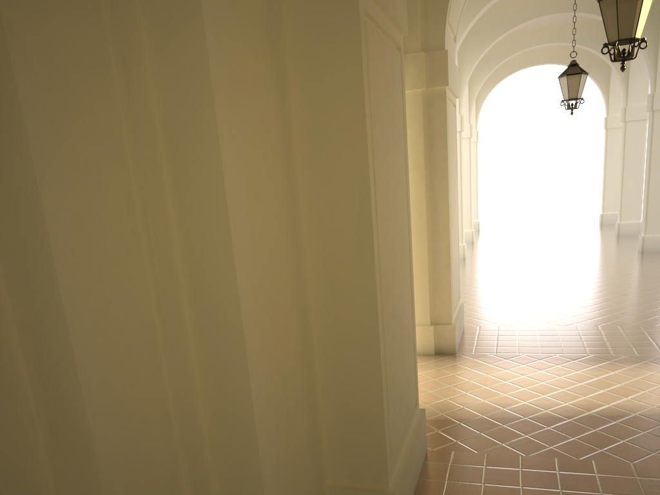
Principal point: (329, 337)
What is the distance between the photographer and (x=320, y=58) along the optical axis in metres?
3.29

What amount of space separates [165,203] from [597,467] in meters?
4.11

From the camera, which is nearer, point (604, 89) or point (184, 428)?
point (184, 428)

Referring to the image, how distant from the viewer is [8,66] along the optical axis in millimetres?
1911

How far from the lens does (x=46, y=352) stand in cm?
222

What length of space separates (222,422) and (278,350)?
0.52m

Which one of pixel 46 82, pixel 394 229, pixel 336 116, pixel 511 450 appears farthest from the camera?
pixel 511 450

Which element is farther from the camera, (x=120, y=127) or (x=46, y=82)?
(x=120, y=127)

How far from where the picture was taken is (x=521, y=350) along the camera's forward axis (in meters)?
8.02

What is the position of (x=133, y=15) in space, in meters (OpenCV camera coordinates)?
(-0.85, -1.40, 2.45)

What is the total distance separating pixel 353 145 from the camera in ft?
11.1

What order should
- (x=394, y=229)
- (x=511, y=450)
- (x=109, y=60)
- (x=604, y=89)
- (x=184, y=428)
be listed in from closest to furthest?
(x=109, y=60) → (x=184, y=428) → (x=394, y=229) → (x=511, y=450) → (x=604, y=89)

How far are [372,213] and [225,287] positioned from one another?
3.80 feet

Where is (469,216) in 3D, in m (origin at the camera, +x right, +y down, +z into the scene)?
(4.92, -4.25, 19.89)

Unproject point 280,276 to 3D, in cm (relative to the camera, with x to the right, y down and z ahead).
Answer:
(-28, -35, 325)

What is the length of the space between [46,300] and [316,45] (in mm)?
2164

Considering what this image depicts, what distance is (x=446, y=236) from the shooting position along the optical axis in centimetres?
775

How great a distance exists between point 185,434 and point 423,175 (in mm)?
5717

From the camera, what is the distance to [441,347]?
8.15m

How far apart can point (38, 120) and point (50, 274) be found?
21.5 inches

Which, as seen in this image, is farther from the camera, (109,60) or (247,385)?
(247,385)

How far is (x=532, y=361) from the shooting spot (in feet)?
24.7

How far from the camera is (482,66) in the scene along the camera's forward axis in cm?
1849
